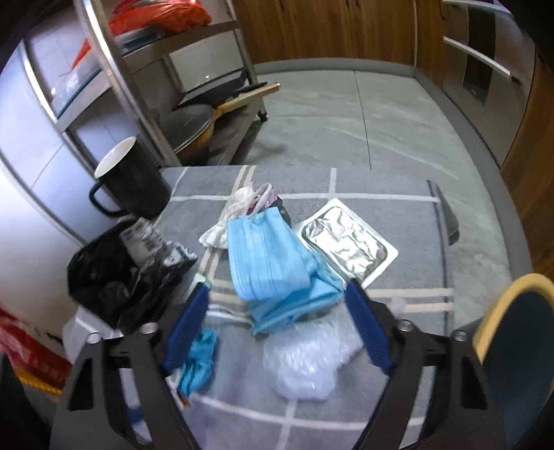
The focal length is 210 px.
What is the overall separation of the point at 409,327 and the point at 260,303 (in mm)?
127

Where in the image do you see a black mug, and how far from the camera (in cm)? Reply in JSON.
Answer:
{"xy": [135, 180], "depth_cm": 24.1}

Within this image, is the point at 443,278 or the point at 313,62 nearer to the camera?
the point at 443,278

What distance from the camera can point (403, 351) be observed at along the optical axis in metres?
0.06

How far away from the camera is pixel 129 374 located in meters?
0.16

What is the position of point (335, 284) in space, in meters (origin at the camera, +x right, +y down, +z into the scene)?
(0.048, 0.046, 0.167)

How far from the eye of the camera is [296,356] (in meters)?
0.12

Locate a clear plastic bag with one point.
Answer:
(305, 360)

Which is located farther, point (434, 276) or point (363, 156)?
point (363, 156)

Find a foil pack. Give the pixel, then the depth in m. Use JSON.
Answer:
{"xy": [346, 242], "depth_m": 0.202}

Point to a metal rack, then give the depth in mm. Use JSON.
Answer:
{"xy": [127, 96], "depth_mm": 228}

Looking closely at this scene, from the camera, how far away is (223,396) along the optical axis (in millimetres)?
148

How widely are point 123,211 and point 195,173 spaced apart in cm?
14.0

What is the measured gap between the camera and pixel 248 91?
53.7 centimetres

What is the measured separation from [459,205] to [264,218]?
0.59 m

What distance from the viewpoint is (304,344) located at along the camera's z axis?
125 mm

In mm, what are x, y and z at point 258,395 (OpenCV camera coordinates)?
(-17, 148, 146)

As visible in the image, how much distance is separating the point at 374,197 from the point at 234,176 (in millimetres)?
195

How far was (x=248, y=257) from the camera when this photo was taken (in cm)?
15.5

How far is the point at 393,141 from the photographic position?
62.2 centimetres

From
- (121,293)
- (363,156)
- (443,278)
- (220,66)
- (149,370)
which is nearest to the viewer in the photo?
(149,370)
